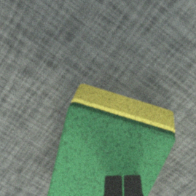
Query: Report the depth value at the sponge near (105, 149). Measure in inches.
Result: 6
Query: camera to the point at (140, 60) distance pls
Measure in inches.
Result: 6
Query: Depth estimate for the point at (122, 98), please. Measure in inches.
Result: 6
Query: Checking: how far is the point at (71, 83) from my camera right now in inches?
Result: 7
